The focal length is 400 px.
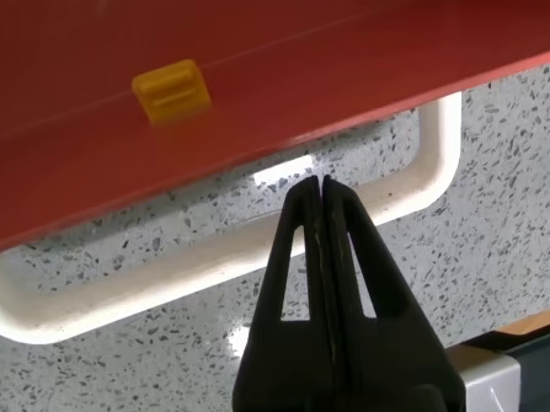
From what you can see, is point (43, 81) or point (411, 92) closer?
point (411, 92)

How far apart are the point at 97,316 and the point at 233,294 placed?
66mm

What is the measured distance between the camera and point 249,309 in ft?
0.606

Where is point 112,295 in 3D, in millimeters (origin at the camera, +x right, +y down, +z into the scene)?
(-51, 28, 126)

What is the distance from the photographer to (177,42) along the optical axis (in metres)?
0.121

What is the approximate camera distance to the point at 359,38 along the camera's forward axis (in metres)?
0.114

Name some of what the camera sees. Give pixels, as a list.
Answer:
- small yellow block [172, 91]
- red tray [85, 150]

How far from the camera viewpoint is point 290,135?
3.00 inches

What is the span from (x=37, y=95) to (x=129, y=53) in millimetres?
30

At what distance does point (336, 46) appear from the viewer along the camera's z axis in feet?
0.372

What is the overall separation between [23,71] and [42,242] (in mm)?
60

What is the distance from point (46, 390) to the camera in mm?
182

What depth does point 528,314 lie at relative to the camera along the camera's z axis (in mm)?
241

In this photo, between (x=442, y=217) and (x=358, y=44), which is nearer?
(x=358, y=44)

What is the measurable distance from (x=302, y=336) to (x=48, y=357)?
0.489 feet

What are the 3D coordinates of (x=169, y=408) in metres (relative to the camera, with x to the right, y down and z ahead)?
(-0.055, 0.107, 0.208)

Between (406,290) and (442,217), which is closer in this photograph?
(406,290)

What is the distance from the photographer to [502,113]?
0.161 meters
